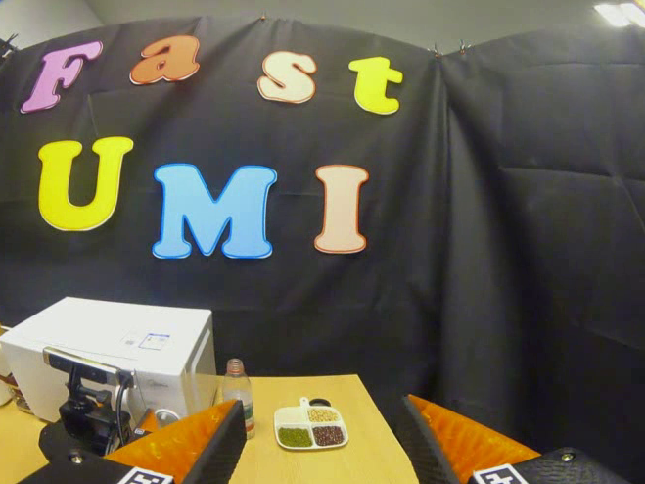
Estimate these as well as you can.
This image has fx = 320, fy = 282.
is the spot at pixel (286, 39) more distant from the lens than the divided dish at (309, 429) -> yes
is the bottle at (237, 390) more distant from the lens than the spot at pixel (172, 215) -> no
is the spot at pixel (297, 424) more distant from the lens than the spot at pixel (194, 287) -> no
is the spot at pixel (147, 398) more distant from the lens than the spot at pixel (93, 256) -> no
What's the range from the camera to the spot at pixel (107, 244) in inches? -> 29.8
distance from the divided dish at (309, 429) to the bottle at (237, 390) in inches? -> 7.8
